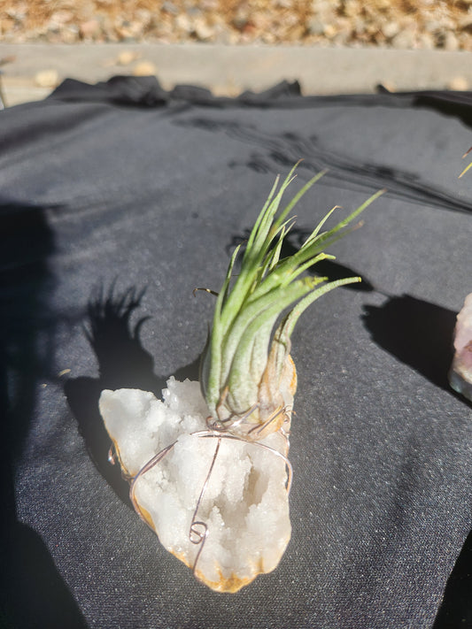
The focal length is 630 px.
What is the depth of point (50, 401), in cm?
27.4
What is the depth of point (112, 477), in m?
0.247
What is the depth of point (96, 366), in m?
0.287
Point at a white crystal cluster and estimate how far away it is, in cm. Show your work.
Pixel: (185, 475)
Endpoints: (123, 390), (272, 569)
Span in pixels = sqrt((272 - 123)**2 + (569 - 390)**2) = 233 px
Real span ~ 7.8 cm
Depth = focal length * real span / span in pixels = 630 * 7.8 / 233 = 21.1 cm
